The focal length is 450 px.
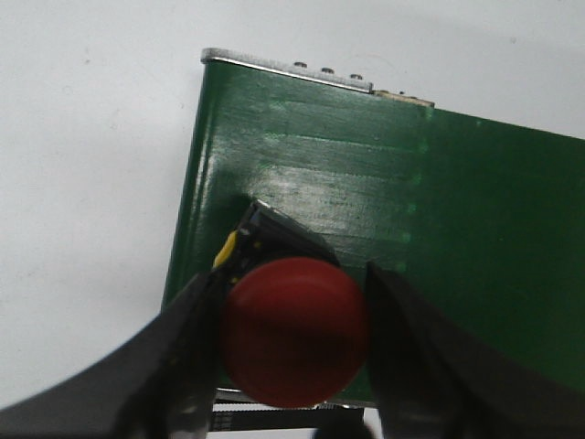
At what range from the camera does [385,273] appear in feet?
0.401

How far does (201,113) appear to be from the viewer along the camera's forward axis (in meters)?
0.210

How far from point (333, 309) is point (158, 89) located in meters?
0.202

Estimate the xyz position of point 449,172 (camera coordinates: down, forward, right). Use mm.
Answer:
(-13, 223, 77)

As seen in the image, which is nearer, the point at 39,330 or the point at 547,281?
the point at 547,281

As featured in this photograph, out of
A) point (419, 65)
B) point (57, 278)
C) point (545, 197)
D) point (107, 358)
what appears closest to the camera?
point (107, 358)

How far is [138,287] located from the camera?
272 mm

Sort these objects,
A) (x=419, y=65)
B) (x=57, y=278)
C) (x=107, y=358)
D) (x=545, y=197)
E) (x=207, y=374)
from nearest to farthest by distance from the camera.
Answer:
(x=107, y=358) → (x=207, y=374) → (x=545, y=197) → (x=57, y=278) → (x=419, y=65)

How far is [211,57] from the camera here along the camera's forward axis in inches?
8.14

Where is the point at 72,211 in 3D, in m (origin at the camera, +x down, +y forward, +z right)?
(0.007, 0.265, -0.129)

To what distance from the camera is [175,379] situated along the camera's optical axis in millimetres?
80

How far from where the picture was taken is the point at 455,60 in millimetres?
293

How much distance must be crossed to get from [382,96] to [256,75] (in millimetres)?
61

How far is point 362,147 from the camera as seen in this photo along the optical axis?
217mm

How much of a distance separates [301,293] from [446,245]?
0.134 m

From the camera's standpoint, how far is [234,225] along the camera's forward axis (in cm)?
21.1

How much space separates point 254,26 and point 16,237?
18.7cm

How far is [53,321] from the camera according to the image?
266 mm

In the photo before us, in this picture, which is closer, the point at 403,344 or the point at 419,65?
the point at 403,344

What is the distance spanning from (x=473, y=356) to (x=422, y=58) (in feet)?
0.814

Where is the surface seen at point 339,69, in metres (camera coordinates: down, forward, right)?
(-0.082, 0.283, 0.029)

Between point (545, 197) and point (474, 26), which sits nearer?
point (545, 197)

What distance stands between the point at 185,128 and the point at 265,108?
0.081 metres
